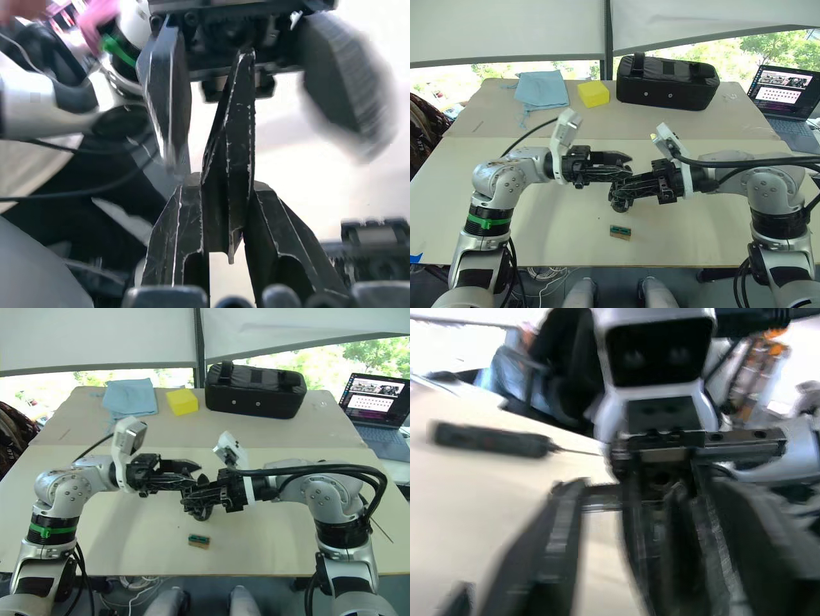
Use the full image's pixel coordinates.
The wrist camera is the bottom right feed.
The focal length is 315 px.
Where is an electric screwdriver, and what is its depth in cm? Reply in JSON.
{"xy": [489, 437], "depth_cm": 45.3}
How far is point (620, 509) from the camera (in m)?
0.132
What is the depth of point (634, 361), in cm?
12.6
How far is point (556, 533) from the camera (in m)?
0.069
